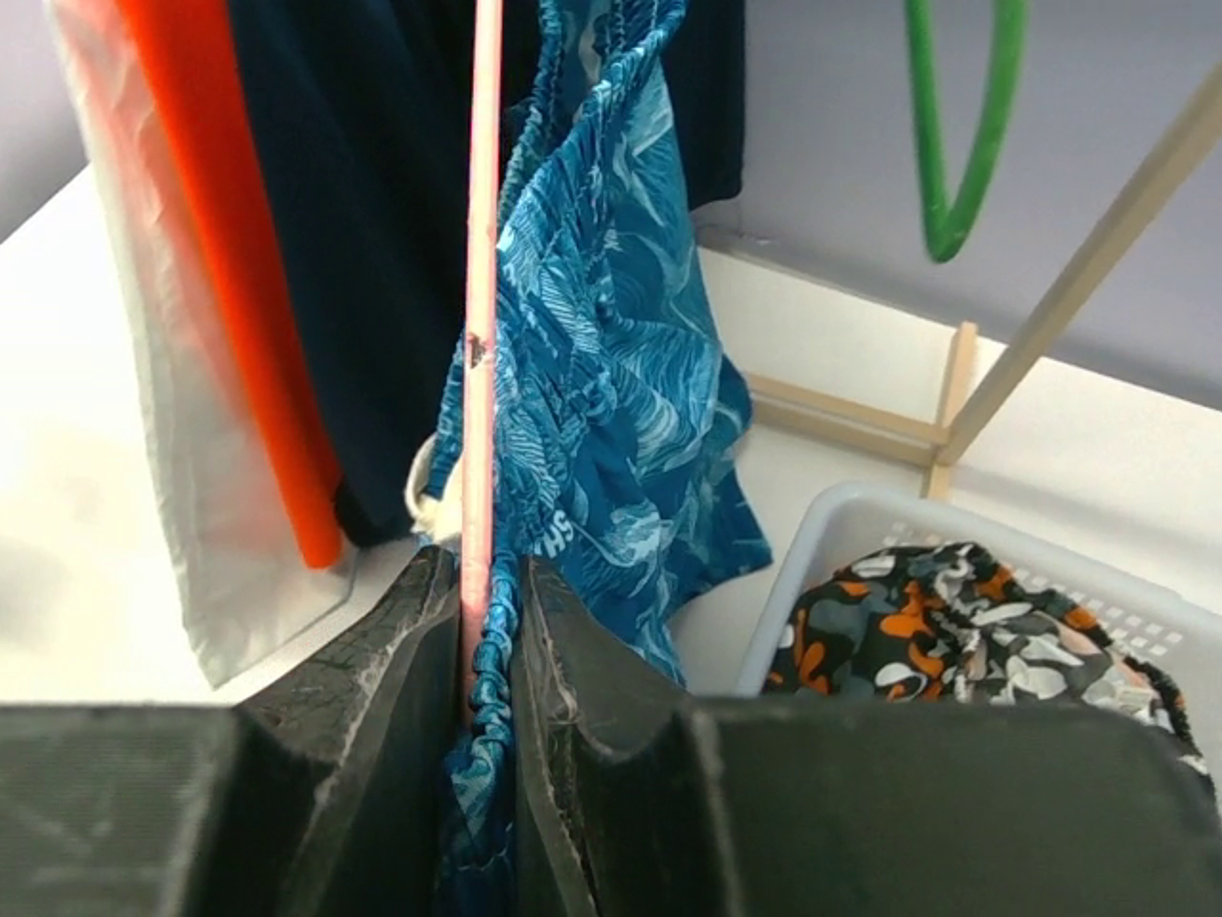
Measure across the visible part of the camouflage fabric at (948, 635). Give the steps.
Actual size ≈ 20.8 cm
Edges: (798, 602), (1175, 685)
Apparent size = sqrt((1175 - 798)^2 + (685 - 602)^2) = 386 px
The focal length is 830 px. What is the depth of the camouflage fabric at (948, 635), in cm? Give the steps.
Distance from the camera = focal length * actual size / apparent size = 830 * 20.8 / 386 = 44.7 cm
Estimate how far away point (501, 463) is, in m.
0.154
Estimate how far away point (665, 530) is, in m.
0.222
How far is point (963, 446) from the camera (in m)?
0.586
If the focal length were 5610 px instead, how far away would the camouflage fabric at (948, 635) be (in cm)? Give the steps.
Distance from the camera = focal length * actual size / apparent size = 5610 * 20.8 / 386 = 302.3 cm
